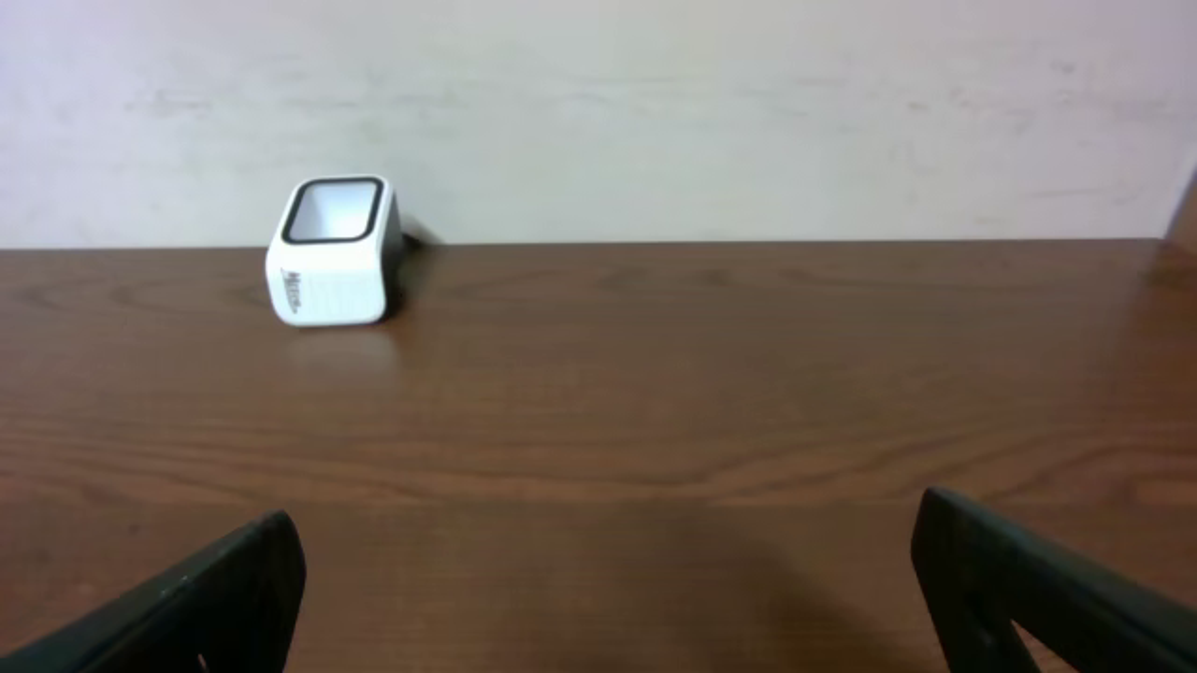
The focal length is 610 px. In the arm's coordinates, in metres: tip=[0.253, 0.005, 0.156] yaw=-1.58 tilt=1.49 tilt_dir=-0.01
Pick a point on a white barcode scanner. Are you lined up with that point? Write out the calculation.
White barcode scanner: at (333, 253)
Spot straight below the gripper: below the image
Offset right in the image ~ -0.200 m
Offset up in the image ~ 0.360 m
Image right, in the arm's axes = (cos(yaw), sin(yaw)) = (cos(-1.58), sin(-1.58)) = (-0.009, -1.000)
Image up, in the arm's axes = (-sin(yaw), cos(yaw)) = (1.000, -0.009)
Move = offset right * image right + offset up * image up = -0.200 * (-0.009, -1.000) + 0.360 * (1.000, -0.009) = (0.362, 0.197) m
Goal = tip + move = (0.253, 0.005) + (0.362, 0.197) = (0.615, 0.202) m
Distance to move = sqrt(0.362**2 + 0.197**2) = 0.412 m
Lined up (within 0.02 m)? 0.412 >= 0.02, so no
